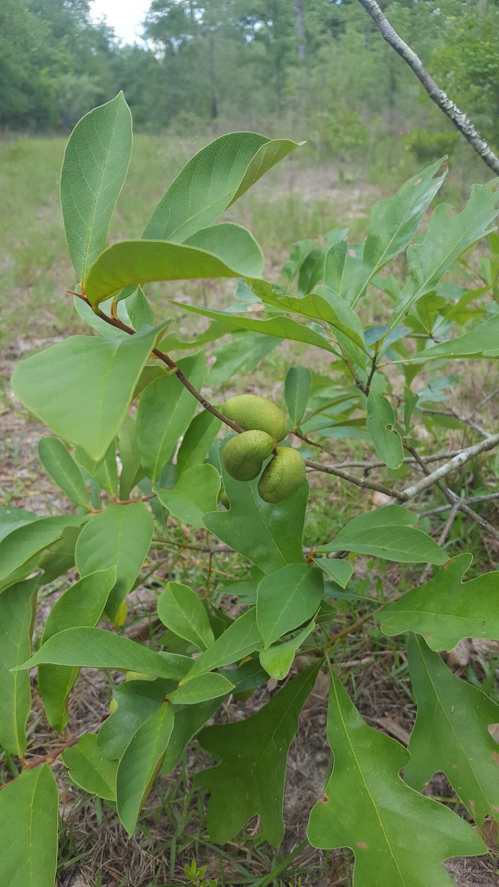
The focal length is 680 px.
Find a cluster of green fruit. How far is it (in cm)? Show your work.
Position in the image: (262, 448)
Edges: (239, 396), (284, 499)
Span in the image = sqrt((284 - 239)**2 + (499 - 396)**2) = 112 px
True span ~ 4.8 cm
Distance from the camera = focal length * true span / span in the image = 680 * 4.8 / 112 = 29.1 cm
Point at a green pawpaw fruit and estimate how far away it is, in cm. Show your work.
Position in the image: (257, 415)
Edges: (225, 402), (287, 428)
Span in the image = sqrt((287 - 225)**2 + (428 - 402)**2) = 67 px
True span ~ 2.9 cm
Distance from the camera = focal length * true span / span in the image = 680 * 2.9 / 67 = 29.4 cm
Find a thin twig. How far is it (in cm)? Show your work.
Position in the image: (168, 363)
Edges: (66, 290), (241, 432)
Span in the image = sqrt((241 - 66)**2 + (432 - 290)**2) = 225 px
True span ~ 9.9 cm
Distance from the camera = focal length * true span / span in the image = 680 * 9.9 / 225 = 29.9 cm
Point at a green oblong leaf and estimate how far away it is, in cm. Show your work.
Position in the image: (94, 179)
Edges: (78, 279), (119, 92)
Span in the image = sqrt((119 - 78)**2 + (279 - 92)**2) = 191 px
True span ~ 7.9 cm
Distance from the camera = focal length * true span / span in the image = 680 * 7.9 / 191 = 28.1 cm
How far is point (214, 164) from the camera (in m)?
0.278
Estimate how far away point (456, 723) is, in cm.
34.5
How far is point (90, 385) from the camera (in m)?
0.219
